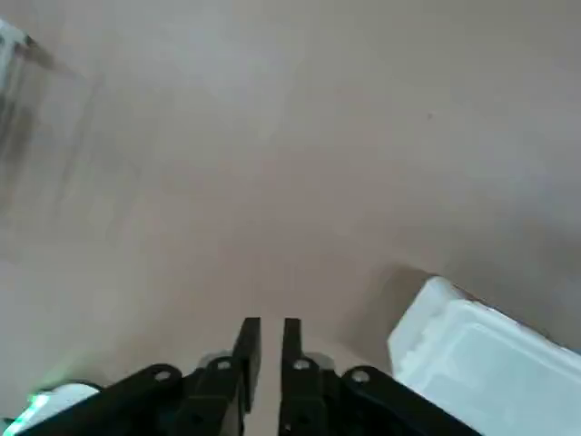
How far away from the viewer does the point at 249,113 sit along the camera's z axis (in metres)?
0.49

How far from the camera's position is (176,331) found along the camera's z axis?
578 mm

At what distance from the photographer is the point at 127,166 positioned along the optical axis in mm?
530

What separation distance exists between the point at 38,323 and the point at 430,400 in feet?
2.12

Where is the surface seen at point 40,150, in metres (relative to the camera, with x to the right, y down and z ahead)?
(-0.391, -0.113, 0.542)

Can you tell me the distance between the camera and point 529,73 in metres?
0.44

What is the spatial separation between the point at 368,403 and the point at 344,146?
424 mm

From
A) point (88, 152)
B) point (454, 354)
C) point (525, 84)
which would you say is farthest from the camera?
point (88, 152)

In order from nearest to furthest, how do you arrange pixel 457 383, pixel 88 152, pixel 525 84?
pixel 525 84 → pixel 457 383 → pixel 88 152

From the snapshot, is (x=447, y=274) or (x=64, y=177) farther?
(x=64, y=177)

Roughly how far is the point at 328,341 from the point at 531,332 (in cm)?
27.0

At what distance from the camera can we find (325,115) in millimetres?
480

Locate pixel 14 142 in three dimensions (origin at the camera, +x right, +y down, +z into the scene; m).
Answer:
(-0.433, -0.126, 0.544)

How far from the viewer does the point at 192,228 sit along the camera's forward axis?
53.7 centimetres

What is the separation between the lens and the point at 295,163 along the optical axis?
19.61 inches

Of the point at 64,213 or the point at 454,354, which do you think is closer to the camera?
the point at 454,354

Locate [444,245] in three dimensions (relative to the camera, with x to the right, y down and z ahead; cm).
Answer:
(21.5, 3.2, 49.6)

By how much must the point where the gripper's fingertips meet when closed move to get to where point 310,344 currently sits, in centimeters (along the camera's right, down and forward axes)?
(3.6, 14.0, 39.7)

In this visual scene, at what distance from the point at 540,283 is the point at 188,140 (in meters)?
0.54

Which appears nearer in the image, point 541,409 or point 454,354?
point 454,354

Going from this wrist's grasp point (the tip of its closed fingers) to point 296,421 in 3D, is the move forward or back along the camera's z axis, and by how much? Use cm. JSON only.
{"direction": "back", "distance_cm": 8.0}

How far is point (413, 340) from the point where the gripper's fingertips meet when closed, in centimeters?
33.7

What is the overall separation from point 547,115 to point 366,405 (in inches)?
19.80

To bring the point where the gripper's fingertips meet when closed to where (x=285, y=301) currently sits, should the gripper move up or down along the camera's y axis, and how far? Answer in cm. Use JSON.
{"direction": "down", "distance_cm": 7.0}

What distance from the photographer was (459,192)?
1.570 feet

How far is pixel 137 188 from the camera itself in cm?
53.5

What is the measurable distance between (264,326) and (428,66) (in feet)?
1.44
